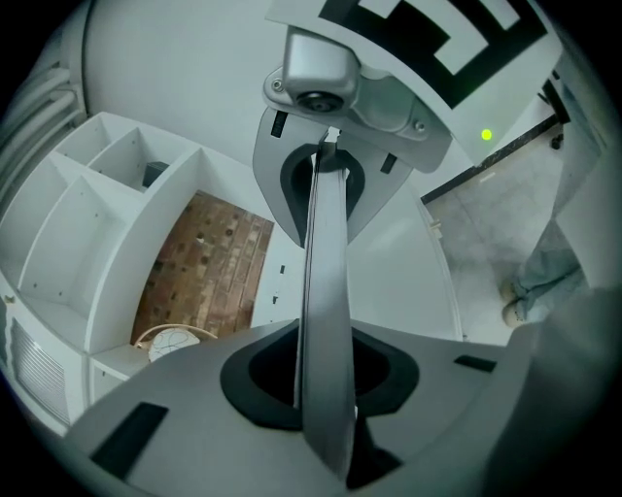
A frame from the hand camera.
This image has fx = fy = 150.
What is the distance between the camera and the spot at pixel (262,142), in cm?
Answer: The spot at pixel (262,142) sits about 7.2 centimetres away.
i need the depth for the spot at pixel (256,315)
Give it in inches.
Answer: About 20.6 inches.
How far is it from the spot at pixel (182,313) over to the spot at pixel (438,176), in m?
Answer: My estimate is 1.426 metres.
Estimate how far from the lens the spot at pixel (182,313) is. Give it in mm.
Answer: I'd estimate 418 millimetres.
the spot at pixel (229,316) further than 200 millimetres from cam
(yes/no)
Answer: Yes.
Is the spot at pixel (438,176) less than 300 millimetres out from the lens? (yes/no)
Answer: No.
